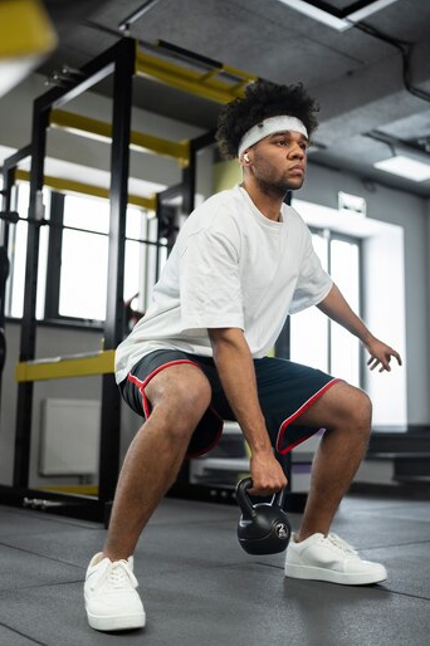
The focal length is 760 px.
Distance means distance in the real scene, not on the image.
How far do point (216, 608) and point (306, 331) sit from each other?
19.4 feet

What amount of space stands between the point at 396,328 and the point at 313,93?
2.85 m

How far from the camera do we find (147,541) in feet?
8.71

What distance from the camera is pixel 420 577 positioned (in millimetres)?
2032

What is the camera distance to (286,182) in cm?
182

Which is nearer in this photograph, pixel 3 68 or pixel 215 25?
pixel 3 68

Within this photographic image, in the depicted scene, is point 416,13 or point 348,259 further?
point 348,259

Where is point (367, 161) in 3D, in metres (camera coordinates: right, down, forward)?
(1.37, -1.45, 6.73)

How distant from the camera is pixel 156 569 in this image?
6.85 feet

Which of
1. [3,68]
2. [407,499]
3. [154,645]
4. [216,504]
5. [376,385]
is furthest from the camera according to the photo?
[376,385]

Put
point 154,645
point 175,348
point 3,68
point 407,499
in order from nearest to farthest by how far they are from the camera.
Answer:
point 3,68
point 154,645
point 175,348
point 407,499

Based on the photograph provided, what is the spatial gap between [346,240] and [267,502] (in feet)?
20.3

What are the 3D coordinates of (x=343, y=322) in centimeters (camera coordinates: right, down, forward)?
(35, 0, 207)

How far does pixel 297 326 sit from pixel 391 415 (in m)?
1.26

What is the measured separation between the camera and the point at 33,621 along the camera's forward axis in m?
1.48

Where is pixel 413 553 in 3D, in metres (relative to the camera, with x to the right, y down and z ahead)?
(0.64, 0.75, 2.46)

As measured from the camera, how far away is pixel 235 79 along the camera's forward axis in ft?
15.7

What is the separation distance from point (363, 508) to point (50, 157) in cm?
292

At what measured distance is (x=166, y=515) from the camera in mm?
3433

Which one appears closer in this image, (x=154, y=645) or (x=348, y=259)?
(x=154, y=645)

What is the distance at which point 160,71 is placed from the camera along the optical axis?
3582 millimetres

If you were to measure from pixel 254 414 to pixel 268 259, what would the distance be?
17.3 inches

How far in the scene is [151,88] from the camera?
17.0ft
